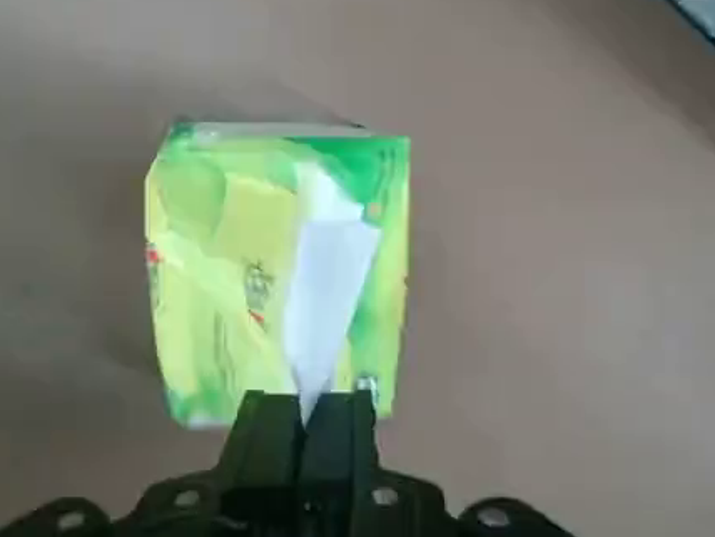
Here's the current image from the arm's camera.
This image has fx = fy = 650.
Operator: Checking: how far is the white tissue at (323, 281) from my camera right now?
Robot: Approximately 15.8 centimeters
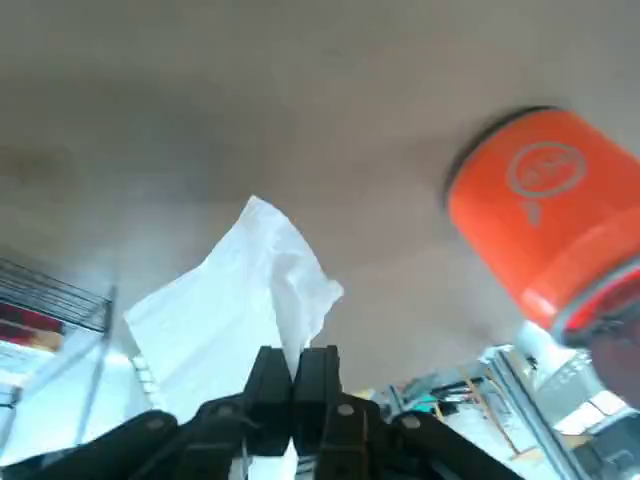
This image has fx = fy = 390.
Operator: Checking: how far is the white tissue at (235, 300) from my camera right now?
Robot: Approximately 18.9 centimeters
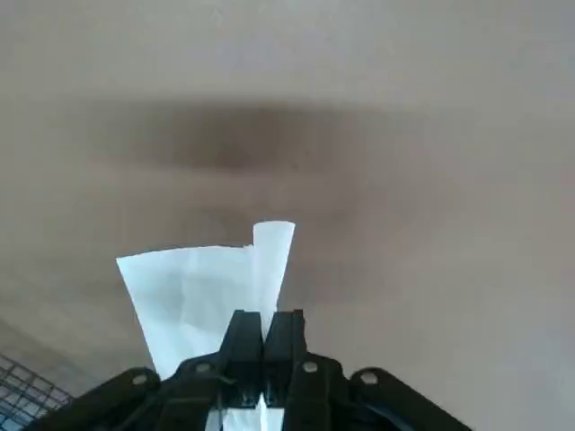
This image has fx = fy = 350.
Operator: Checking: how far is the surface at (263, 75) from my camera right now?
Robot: Approximately 16.3 centimeters
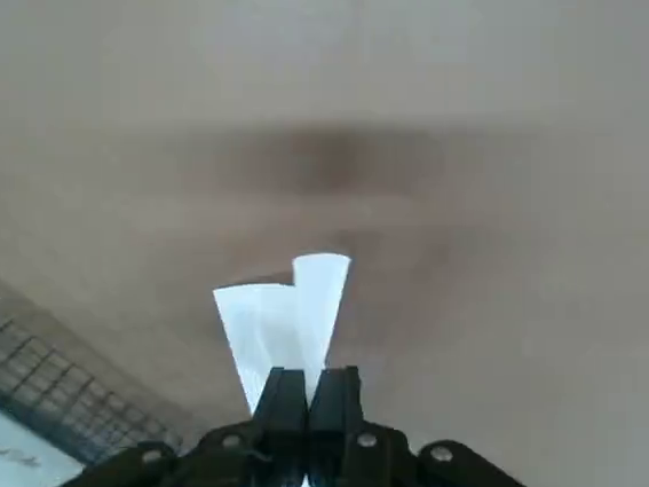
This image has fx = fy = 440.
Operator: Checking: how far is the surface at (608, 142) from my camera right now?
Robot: Approximately 20.0 centimeters
